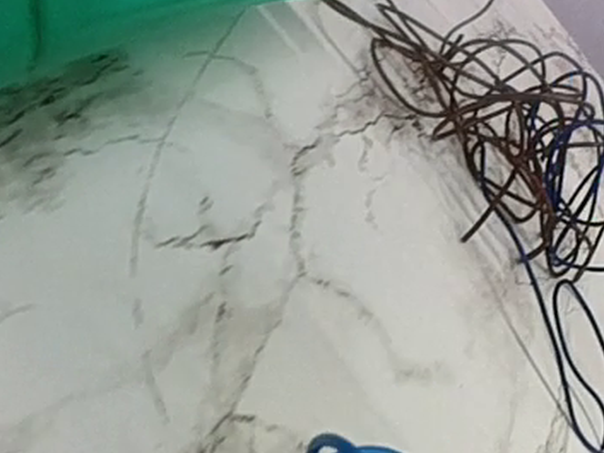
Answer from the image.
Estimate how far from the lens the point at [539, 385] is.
0.18 metres
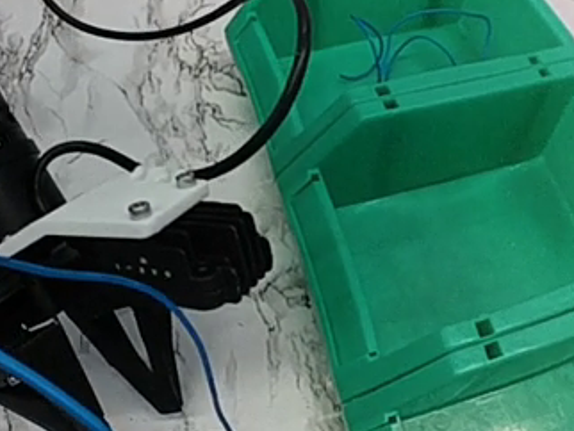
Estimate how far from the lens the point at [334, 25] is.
0.39 metres
